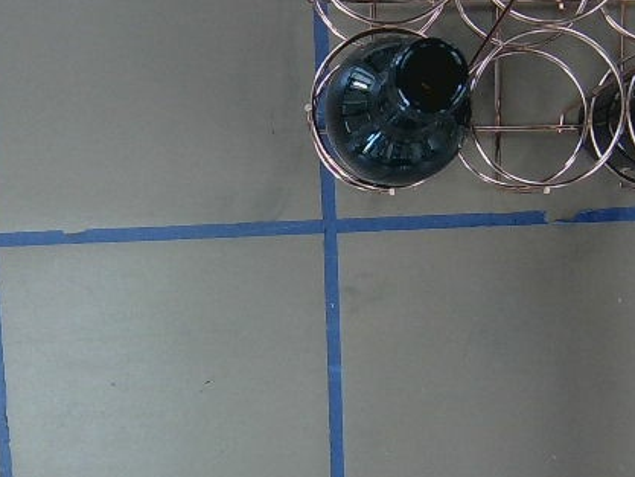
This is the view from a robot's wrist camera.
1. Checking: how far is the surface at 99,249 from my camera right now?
approx. 50.6 centimetres
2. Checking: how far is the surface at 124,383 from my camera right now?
approx. 51.1 centimetres
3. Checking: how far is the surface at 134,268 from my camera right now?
approx. 50.6 centimetres
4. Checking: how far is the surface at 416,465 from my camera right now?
approx. 51.1 centimetres
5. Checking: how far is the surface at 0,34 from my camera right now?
approx. 49.8 centimetres
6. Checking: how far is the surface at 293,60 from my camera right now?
approx. 49.5 centimetres
